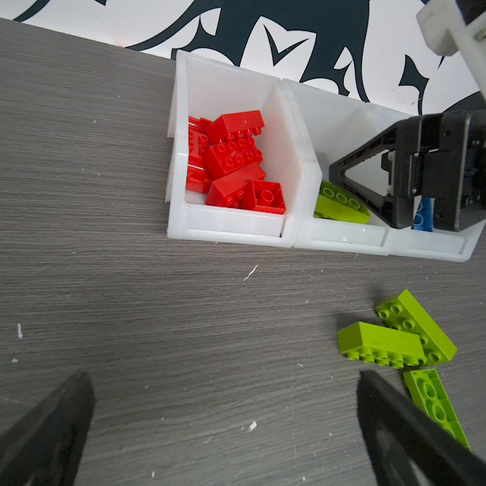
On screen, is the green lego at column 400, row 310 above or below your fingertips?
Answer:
above
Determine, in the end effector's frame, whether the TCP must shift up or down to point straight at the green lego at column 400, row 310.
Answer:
down
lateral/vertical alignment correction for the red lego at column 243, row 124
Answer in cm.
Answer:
right by 2.7cm / up by 5.2cm
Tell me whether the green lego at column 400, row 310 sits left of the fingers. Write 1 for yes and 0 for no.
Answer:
0
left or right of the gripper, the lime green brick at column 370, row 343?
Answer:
right
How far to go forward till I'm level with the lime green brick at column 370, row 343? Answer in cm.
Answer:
10.3cm
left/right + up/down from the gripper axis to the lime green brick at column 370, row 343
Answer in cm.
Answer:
right by 12.7cm / down by 9.3cm
